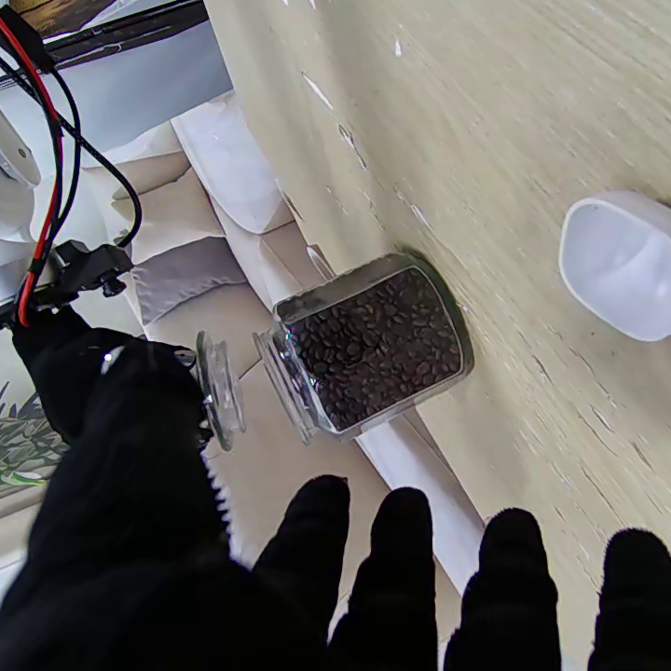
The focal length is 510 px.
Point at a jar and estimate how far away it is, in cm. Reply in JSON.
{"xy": [366, 346], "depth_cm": 35.2}
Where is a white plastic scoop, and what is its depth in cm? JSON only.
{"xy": [632, 243], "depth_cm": 15.4}
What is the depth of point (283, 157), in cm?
77.8
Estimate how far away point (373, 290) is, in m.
0.366
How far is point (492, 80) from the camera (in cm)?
21.2
